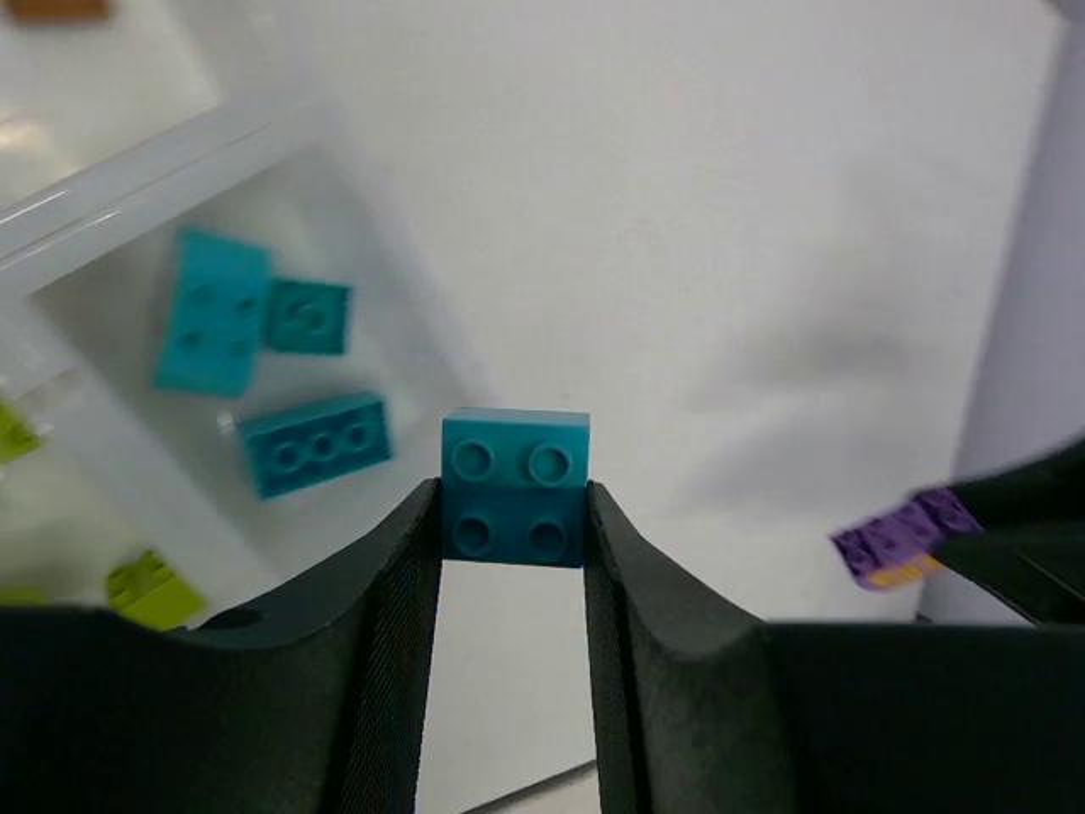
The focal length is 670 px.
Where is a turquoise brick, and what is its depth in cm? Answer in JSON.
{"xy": [299, 448], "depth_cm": 28.9}
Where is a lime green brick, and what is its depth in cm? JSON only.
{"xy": [148, 594], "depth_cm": 25.9}
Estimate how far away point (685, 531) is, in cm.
50.5
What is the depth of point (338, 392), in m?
0.320
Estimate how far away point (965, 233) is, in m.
0.666
